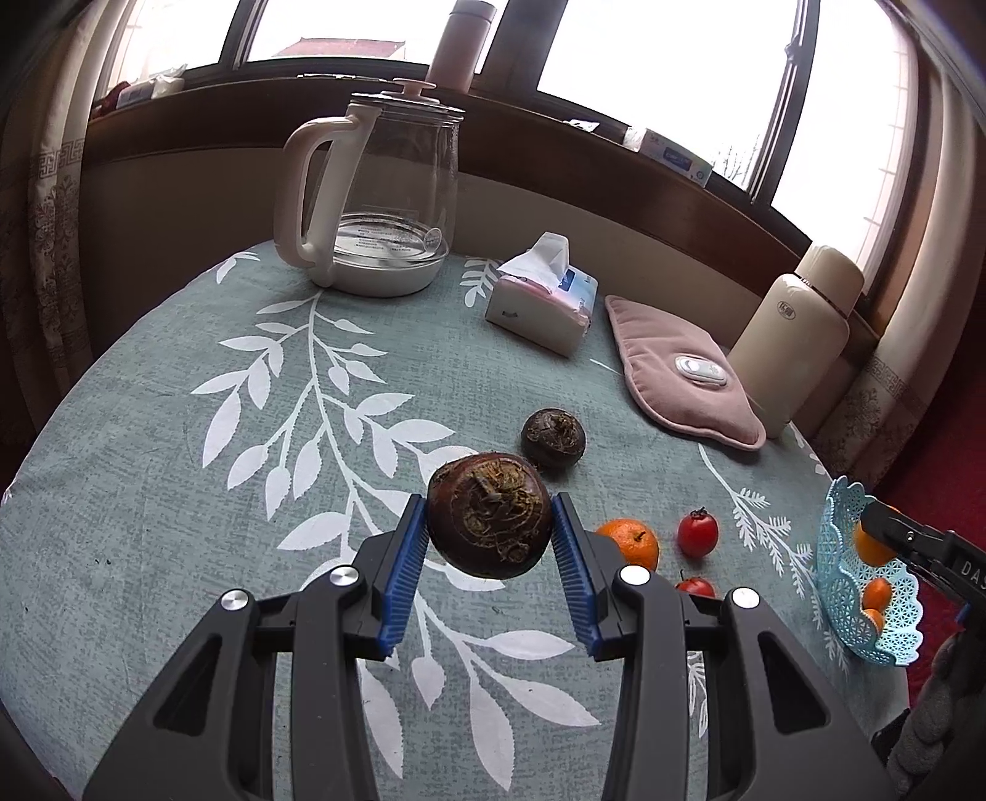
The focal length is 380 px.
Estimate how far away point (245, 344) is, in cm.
22.2
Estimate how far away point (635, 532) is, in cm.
17.6
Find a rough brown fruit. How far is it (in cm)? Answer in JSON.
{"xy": [489, 516], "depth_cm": 10.7}
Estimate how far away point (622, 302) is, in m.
0.449
